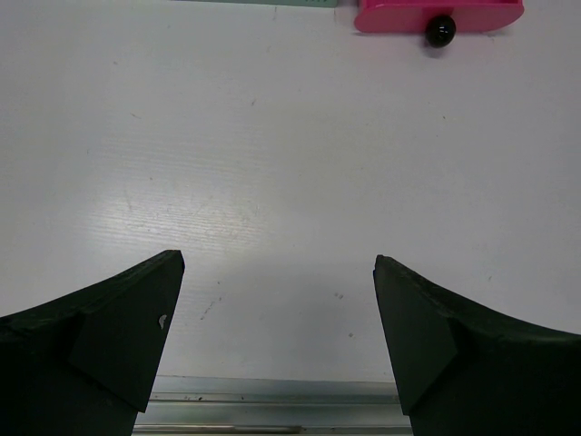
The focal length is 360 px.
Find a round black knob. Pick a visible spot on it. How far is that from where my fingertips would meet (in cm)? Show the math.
Where the fingertips would meet: pixel (275, 261), depth ≈ 14.9 cm
Round black knob: pixel (440, 31), depth ≈ 35.8 cm
Ahead = object depth − fingertip depth = 35.8 − 14.9 = 20.9 cm
Right of the fingertips ≈ 15.8 cm
Down from the fingertips ≈ -20.9 cm
Straight-line distance = √(ahead² + right² + down²) = √(20.9² + 15.8² + (-20.9)²) = 33.5 cm
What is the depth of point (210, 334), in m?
0.336
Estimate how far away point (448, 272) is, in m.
0.368
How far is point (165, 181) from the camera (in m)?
0.344
